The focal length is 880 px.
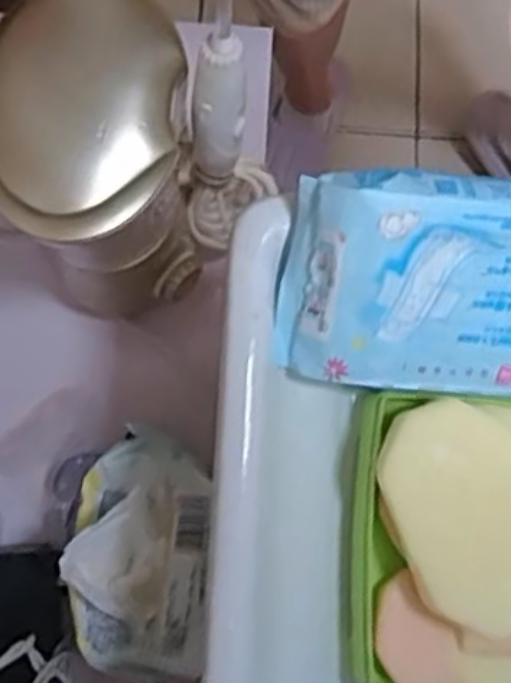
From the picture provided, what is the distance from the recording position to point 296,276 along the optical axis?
37.1 centimetres

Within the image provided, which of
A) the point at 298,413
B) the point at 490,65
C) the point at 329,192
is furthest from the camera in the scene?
the point at 490,65

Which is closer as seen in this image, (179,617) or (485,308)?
(485,308)

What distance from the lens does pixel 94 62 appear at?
407 mm

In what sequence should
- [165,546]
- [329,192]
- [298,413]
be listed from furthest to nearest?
[165,546], [298,413], [329,192]

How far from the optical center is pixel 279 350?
0.380 metres

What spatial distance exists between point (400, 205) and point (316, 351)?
0.071 metres

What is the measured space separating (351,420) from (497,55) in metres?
0.834

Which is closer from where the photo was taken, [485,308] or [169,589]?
[485,308]

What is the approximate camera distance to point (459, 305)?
0.363 meters

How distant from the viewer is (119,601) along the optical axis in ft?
1.571

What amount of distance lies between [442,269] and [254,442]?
0.104 meters

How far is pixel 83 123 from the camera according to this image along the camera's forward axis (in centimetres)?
41.1

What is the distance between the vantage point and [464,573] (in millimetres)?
358

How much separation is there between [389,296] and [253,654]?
15.0 cm

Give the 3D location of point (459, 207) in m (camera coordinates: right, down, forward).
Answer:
(0.081, -0.053, 0.347)

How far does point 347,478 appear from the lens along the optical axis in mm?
403

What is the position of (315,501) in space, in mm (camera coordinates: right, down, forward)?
(25, 68, 391)

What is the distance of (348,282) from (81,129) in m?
0.154

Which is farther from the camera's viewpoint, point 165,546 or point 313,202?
point 165,546

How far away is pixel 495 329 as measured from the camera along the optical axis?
0.371 meters

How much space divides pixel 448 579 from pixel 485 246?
131 mm

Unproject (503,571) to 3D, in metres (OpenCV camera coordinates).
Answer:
(0.095, 0.087, 0.357)
